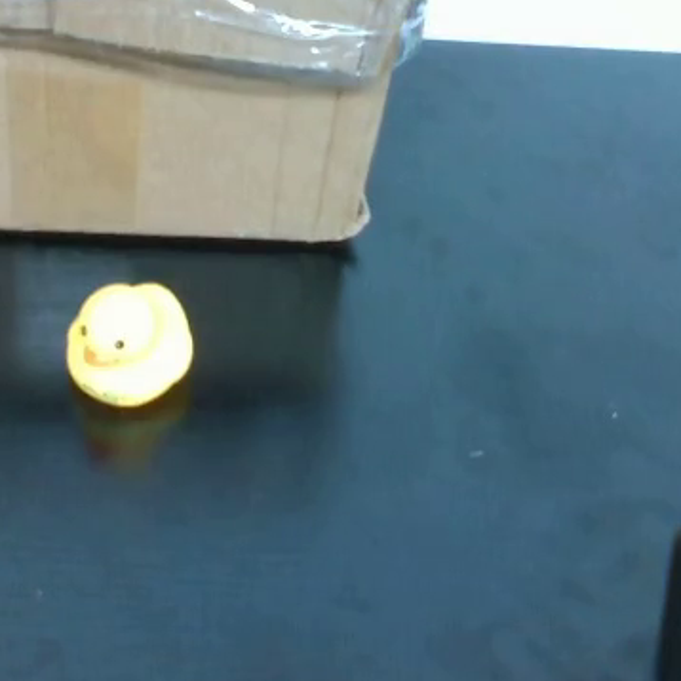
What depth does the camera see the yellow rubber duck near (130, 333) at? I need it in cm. about 41.3 centimeters
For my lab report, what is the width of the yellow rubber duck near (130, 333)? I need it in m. about 0.046 meters
